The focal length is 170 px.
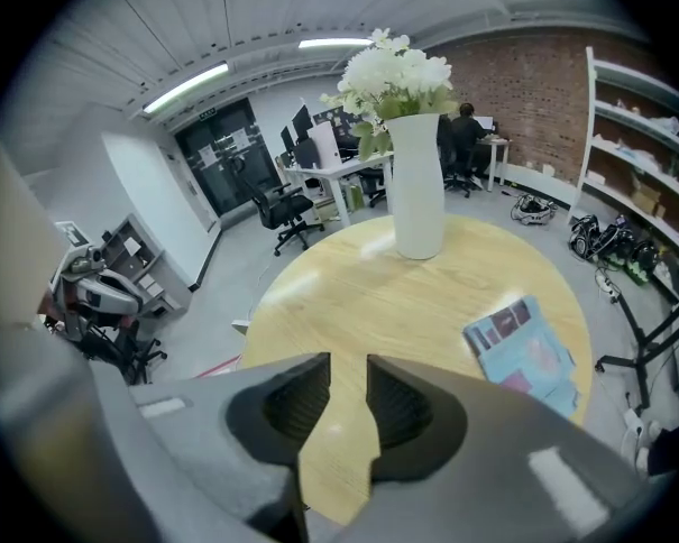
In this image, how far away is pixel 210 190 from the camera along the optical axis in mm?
3437

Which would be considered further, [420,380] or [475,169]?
[475,169]

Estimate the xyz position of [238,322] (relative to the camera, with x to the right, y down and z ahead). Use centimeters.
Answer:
(-29.2, 14.6, 43.9)

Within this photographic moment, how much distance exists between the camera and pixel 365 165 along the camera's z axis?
1.159 metres

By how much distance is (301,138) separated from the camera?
147.7cm

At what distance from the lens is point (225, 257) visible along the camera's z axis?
2442 millimetres

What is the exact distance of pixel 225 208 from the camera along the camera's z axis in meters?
3.811

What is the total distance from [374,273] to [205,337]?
5.725 feet

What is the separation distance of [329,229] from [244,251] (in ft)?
4.409

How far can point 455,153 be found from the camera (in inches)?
62.29

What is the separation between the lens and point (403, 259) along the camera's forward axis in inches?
12.40

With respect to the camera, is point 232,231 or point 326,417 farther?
point 232,231

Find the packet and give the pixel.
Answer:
[523, 349]

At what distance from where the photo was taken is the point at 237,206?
3934 mm

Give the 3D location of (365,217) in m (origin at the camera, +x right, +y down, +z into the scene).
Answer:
(0.324, -0.692, 2.076)

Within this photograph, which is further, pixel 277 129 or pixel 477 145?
pixel 277 129

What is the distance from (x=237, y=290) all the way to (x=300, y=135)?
69.33 inches

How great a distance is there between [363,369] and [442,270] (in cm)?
20.8
